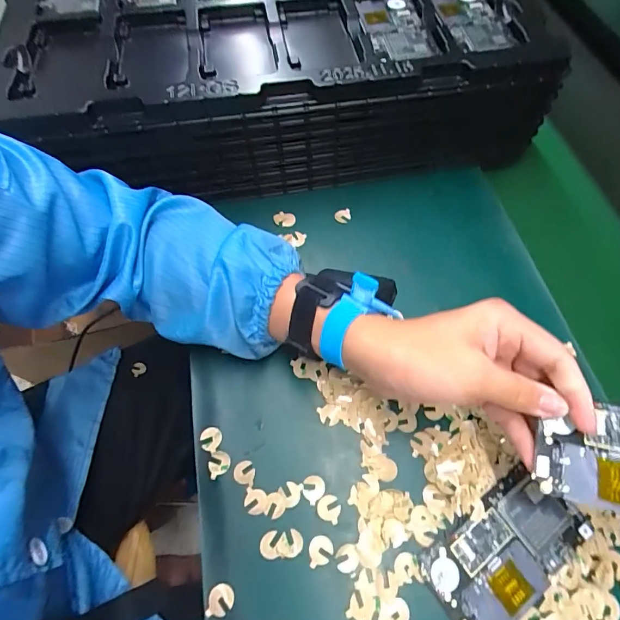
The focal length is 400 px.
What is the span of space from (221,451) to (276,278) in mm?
150

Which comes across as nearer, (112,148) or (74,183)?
(74,183)

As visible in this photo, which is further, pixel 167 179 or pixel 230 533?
pixel 167 179

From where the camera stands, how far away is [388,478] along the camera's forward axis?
12.95 inches

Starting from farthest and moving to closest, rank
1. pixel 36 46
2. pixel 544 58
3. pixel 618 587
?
pixel 36 46 > pixel 544 58 > pixel 618 587

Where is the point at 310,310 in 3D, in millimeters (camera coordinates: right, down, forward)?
(1, -1, 304)

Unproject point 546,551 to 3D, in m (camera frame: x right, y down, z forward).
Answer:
(0.175, 0.177, 0.298)

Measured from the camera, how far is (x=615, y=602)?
28.7 centimetres

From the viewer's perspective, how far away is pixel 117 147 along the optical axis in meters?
0.371

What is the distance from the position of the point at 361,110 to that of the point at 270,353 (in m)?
0.250

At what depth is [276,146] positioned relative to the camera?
0.403m

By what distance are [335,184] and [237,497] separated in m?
0.339

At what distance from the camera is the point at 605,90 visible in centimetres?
39.5

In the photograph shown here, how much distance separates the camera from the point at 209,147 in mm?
389

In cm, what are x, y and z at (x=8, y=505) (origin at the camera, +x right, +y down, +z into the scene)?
(-19.7, 12.7, 28.4)

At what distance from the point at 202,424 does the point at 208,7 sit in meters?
0.414

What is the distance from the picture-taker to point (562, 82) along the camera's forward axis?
15.20 inches

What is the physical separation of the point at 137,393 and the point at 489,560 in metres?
0.455

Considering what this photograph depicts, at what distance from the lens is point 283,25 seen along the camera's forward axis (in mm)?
431

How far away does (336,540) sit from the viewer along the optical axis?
0.312 m

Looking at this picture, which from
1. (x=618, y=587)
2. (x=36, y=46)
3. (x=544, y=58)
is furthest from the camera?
(x=36, y=46)

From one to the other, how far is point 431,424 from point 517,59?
0.356 m

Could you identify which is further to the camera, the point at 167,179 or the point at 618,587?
the point at 167,179
